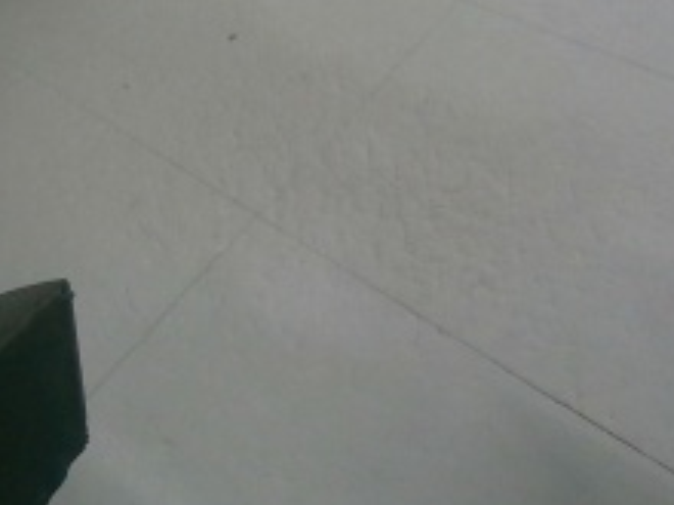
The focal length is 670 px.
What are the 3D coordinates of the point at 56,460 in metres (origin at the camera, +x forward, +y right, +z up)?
(0.083, -0.035, -0.026)

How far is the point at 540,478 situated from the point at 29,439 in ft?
0.309

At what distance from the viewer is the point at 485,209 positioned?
0.528ft

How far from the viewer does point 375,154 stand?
0.174 metres

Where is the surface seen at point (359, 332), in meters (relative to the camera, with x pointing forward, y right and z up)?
(0.149, 0.005, -0.018)

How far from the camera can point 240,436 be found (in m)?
0.141

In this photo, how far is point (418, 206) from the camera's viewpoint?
0.537ft

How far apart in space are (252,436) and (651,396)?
0.082 m

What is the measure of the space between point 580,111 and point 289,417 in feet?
0.350

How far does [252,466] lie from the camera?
0.138m

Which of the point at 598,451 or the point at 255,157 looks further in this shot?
the point at 255,157

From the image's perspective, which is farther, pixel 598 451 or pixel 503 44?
pixel 503 44

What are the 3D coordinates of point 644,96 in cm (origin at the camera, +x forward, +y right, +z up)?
(17.2, 8.0, 4.0)

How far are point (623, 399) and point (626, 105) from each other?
3.11 inches

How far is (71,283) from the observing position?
0.167 m

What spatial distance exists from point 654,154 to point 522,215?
0.037 metres

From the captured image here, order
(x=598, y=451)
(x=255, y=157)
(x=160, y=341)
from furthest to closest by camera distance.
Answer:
(x=255, y=157), (x=160, y=341), (x=598, y=451)

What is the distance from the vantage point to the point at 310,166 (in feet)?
0.572

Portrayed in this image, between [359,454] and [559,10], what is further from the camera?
[559,10]

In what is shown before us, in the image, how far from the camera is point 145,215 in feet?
0.570

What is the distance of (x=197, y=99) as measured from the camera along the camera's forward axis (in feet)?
0.631

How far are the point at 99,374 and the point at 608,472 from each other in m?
0.111

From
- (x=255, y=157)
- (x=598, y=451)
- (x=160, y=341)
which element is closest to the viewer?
(x=598, y=451)
